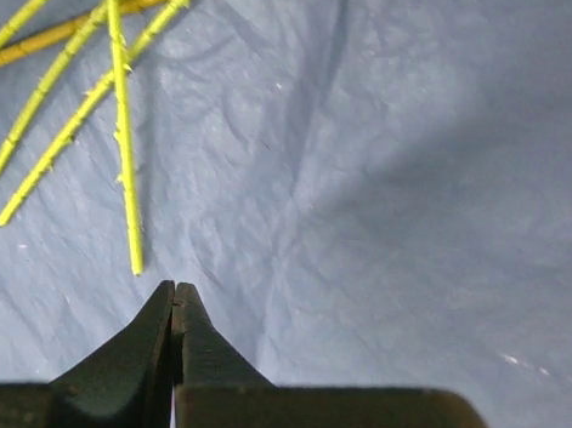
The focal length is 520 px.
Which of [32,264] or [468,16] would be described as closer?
[468,16]

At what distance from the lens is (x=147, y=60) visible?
20.3 cm

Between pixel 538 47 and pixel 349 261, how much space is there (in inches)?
3.82

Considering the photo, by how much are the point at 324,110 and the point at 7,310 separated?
7.67 inches

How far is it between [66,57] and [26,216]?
0.268ft

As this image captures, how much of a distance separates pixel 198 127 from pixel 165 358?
0.13 meters

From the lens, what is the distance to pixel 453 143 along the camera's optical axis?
0.639ft

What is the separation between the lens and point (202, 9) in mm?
194

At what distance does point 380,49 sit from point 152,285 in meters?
0.14

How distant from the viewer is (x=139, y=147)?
21.6 cm

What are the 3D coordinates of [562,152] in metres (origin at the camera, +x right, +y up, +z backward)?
(0.091, 0.020, -0.191)

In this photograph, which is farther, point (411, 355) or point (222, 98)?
point (411, 355)

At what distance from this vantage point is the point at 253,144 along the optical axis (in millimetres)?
208

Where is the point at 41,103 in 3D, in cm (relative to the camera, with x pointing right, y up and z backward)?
(-10.7, 4.9, -21.6)

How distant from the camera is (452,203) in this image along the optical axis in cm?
20.4

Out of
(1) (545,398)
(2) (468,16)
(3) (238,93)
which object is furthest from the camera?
(1) (545,398)

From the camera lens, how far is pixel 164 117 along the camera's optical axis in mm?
210

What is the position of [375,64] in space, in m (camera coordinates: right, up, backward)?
(0.030, 0.052, -0.190)

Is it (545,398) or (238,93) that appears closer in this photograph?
(238,93)

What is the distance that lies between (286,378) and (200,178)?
10.1 cm

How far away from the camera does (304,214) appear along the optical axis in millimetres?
214

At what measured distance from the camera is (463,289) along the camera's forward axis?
0.21m

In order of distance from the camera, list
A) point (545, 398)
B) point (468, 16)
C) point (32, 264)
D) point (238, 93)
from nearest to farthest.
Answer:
point (468, 16) < point (238, 93) < point (545, 398) < point (32, 264)
